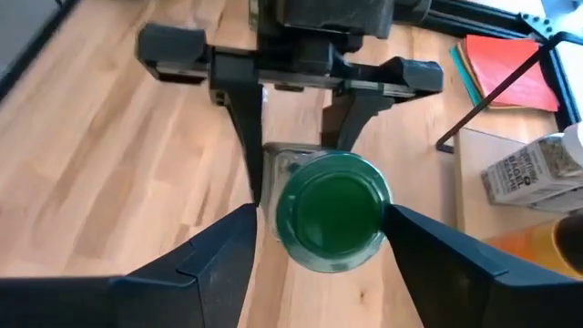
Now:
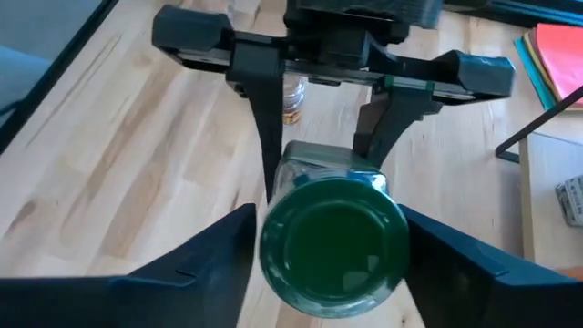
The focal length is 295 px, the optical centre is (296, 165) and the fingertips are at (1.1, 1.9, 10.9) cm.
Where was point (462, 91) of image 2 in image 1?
[406, 90]
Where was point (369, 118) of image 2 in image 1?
[335, 117]
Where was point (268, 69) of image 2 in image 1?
[246, 77]
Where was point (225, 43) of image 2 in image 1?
[206, 55]
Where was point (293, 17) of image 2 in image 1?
[266, 31]
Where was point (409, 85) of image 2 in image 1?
[364, 86]
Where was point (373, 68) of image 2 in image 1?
[333, 74]
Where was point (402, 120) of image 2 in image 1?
[362, 116]
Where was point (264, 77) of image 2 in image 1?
[244, 84]
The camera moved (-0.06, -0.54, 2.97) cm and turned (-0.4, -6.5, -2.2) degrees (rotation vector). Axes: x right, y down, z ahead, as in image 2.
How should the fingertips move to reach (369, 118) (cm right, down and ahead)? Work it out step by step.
In image 1: (335, 117)
Lens distortion: small
Without the rotation = (335, 117) rotated by (0.4, 6.5, 2.2) degrees = (372, 116)
Shift in x = 372 - 369 = 3 px, too small to triangulate
Estimated depth ≈ 17.7 cm
Right of the camera = (x - centre x) · depth / focal length = (369 - 296) · 17.7 / 295 = 4.4 cm
Down from the camera = (y - centre y) · depth / focal length = (118 - 165) · 17.7 / 295 = -2.8 cm
Offset = (right, down, depth) - fingertips = (4.4, -2.8, 17.7) - (1.1, 1.9, 10.9) = (3.3, -4.7, 6.8) cm
Between the fingers? no
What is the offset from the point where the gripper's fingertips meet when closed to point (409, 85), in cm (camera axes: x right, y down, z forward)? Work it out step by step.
In image 1: (364, 86)
Lens distortion: small
Without the rotation = (364, 86) rotated by (0.4, 6.5, 2.2) degrees = (404, 84)
Shift in x = 404 - 409 = -5 px, too small to triangulate
Estimated depth ≈ 15.4 cm
Right of the camera = (x - centre x) · depth / focal length = (409 - 296) · 15.4 / 295 = 5.9 cm
Down from the camera = (y - centre y) · depth / focal length = (85 - 165) · 15.4 / 295 = -4.2 cm
Offset = (right, down, depth) - fingertips = (5.9, -4.2, 15.4) - (1.1, 1.9, 10.9) = (4.8, -6.1, 4.5) cm
Between the fingers? no
